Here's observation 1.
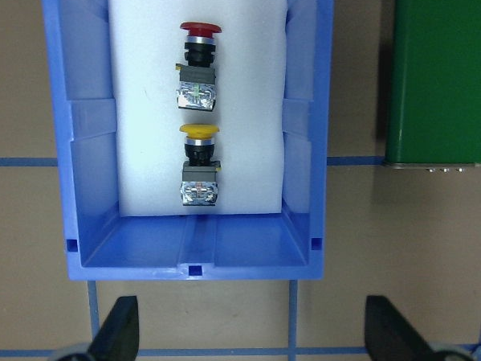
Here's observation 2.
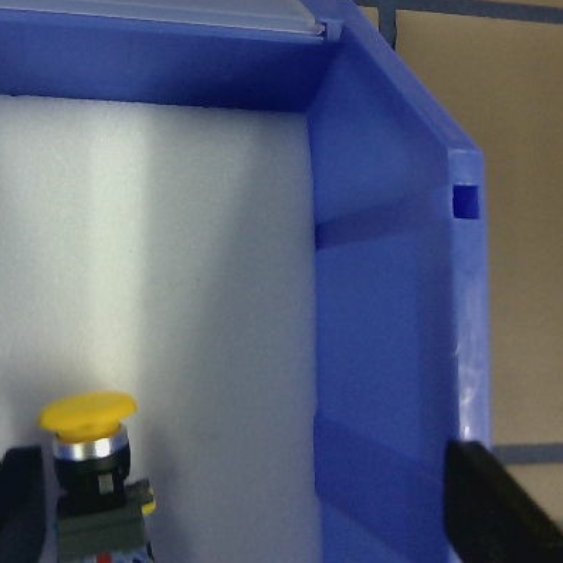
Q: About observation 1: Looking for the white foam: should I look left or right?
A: left
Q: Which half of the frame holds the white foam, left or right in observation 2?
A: left
